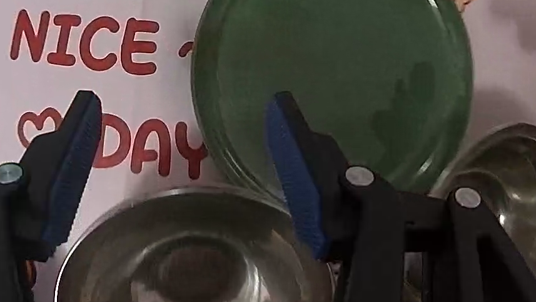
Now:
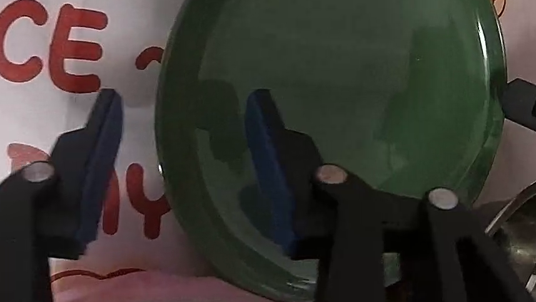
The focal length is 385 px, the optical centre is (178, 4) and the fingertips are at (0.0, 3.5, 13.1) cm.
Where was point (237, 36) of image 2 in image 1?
[242, 28]
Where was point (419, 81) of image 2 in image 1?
[396, 60]
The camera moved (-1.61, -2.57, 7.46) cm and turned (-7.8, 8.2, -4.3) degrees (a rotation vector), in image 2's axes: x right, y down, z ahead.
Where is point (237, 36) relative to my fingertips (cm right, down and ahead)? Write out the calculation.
Match in image 1: (242, 28)
Lens distortion: small
Corrected for the turn = (242, 28) rotated by (7.8, -8.2, 4.3) degrees = (186, -22)
Parallax in y = -22 - 36 = -58 px
Pixels from centre = -22 - 4 = -26 px
Depth = (focal length × move down - pixels from centre × move ahead) / parallax = (385 × (-2.57) - (-26) × 7.46) / (-58) = (-989.45 - (-193.96)) / (-58) = -795.49 / (-58) = 13.7 cm
Right of the camera = (x - centre x) × depth / focal length = (237 - 178) × 13.7 / 385 = 2.1 cm
Down from the camera = (y - centre y) × depth / focal length = (36 - 4) × 13.7 / 385 = 1.1 cm
From the fingertips = (right, down, depth) - fingertips = (2.1, 1.1, 13.7) - (0.0, 3.5, 13.1) = (2.1, -2.4, 0.6) cm
Is that point where the fingertips would close? no
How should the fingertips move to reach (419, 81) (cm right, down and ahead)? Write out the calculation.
Match in image 1: (396, 60)
Lens distortion: too large to triangulate
Depth ≈ 14.8 cm
Right of the camera ≈ 11.0 cm
Down from the camera ≈ 3.5 cm
From the fingertips = (right, down, depth) - fingertips = (11.0, 3.5, 14.8) - (0.0, 3.5, 13.1) = (11.0, 0.0, 1.7) cm
Is that point where the fingertips would close? no
